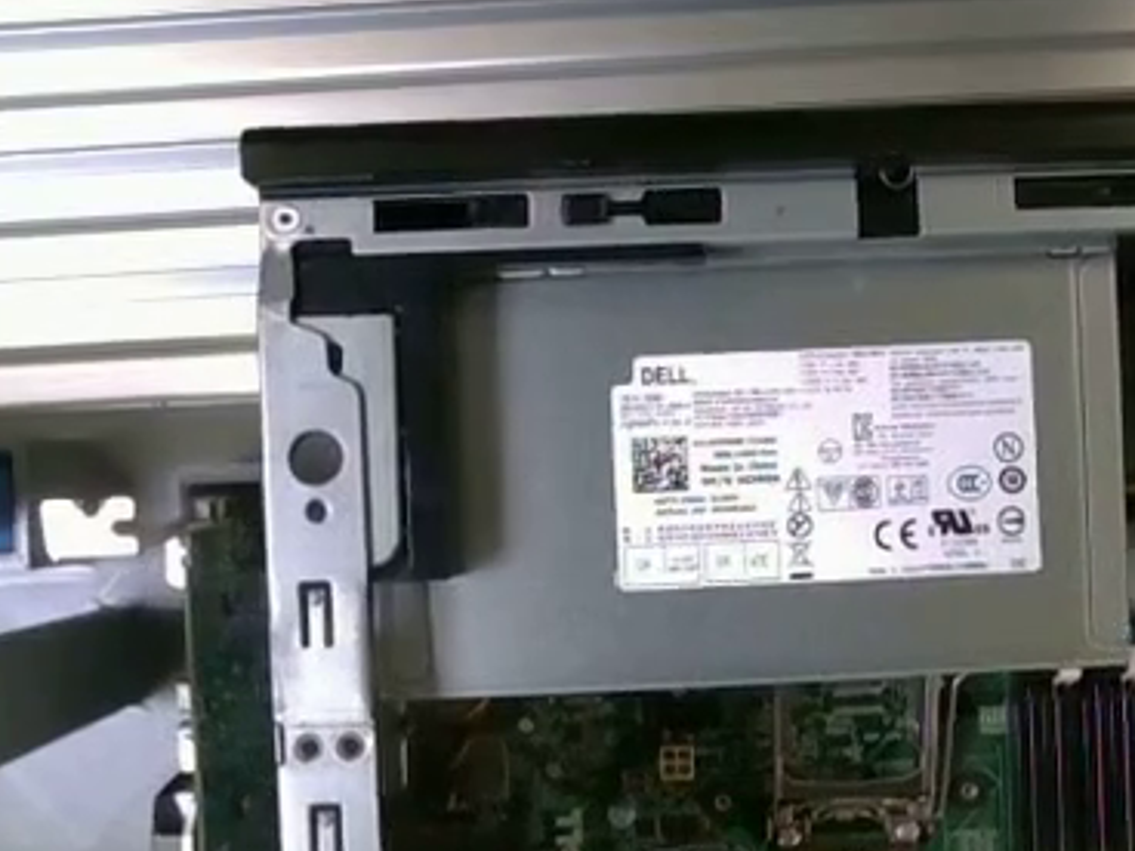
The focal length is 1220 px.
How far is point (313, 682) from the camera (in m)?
0.208
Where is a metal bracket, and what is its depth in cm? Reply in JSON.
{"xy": [313, 467], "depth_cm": 20.8}
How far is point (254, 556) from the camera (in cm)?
33.5
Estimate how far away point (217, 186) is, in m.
0.377
